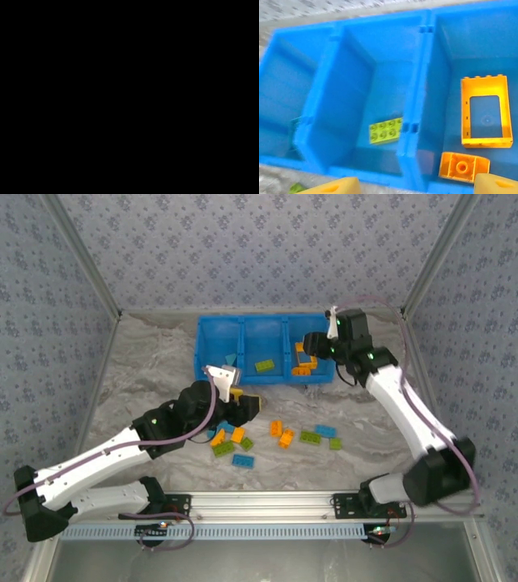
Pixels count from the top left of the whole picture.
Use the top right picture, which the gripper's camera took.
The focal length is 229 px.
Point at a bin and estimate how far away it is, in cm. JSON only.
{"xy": [428, 13], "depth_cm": 30.9}
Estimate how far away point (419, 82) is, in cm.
27.3
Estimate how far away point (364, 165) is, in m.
0.374
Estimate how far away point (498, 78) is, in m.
0.327
